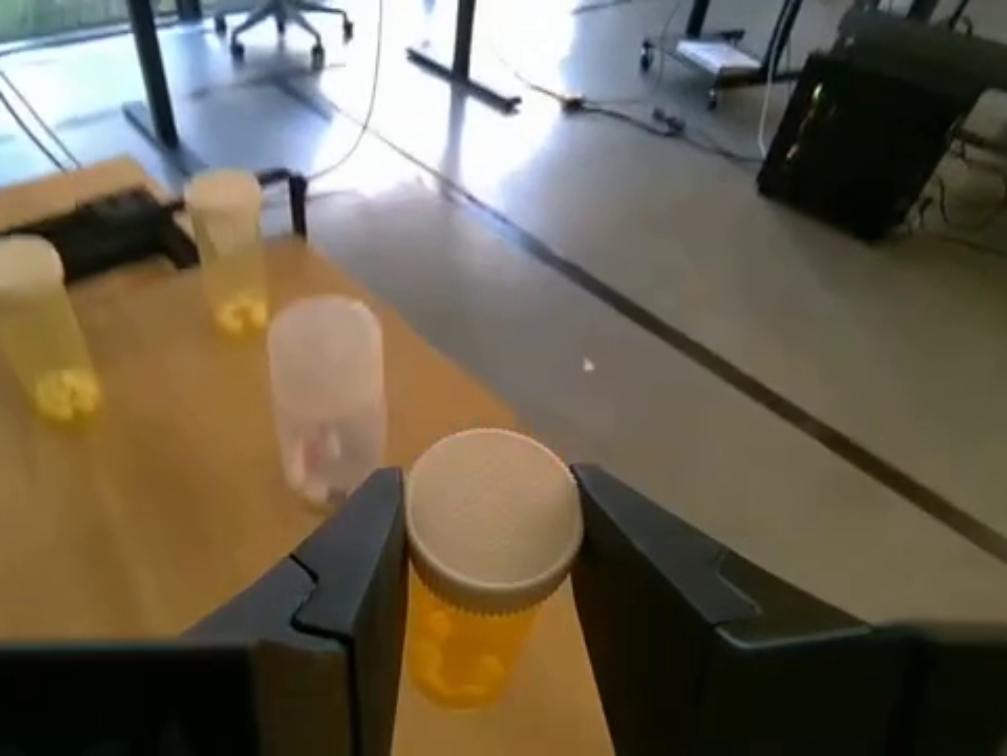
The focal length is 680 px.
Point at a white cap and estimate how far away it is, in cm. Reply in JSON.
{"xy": [489, 486], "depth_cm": 9.3}
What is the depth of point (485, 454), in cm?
9.6
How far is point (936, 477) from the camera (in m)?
1.545
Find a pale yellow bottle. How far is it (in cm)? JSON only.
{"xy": [225, 196], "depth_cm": 23.7}
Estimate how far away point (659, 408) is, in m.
1.656
